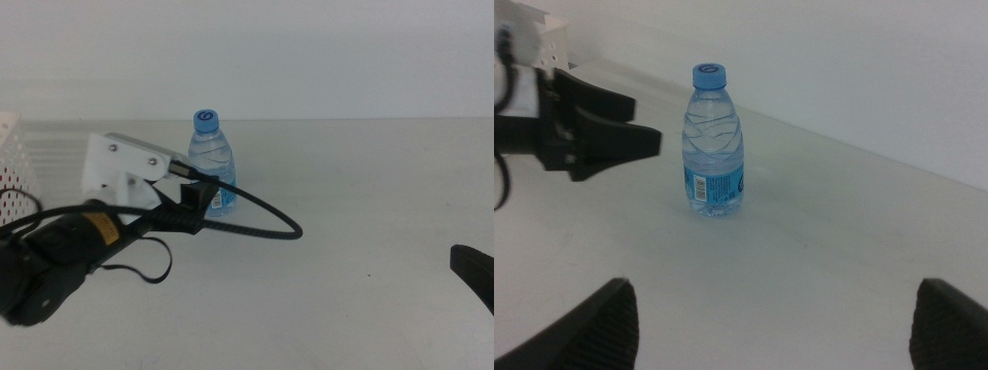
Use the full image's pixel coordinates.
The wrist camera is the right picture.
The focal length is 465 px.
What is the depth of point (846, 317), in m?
0.423
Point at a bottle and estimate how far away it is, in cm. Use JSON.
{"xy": [713, 145], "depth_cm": 45.9}
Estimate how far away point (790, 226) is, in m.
0.521
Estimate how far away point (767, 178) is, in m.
0.595
